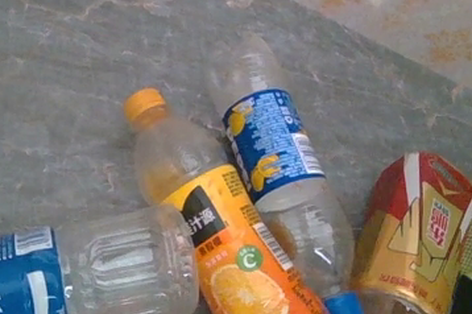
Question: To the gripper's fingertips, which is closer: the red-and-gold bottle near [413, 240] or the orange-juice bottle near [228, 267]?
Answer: the orange-juice bottle

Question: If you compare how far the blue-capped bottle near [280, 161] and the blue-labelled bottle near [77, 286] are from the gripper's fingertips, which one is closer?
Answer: the blue-labelled bottle

